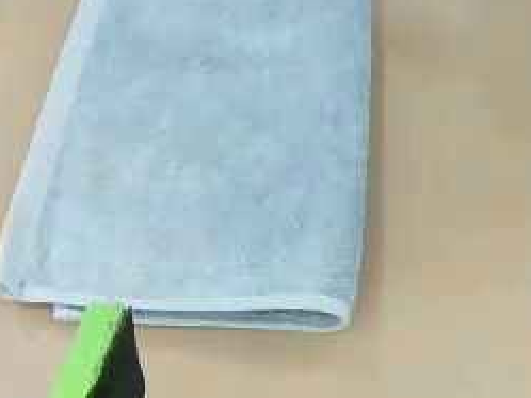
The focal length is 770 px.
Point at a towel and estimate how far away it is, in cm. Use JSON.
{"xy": [195, 177], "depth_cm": 41.0}
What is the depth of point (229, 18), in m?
0.476
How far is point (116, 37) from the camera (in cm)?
46.1
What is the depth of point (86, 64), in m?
0.448
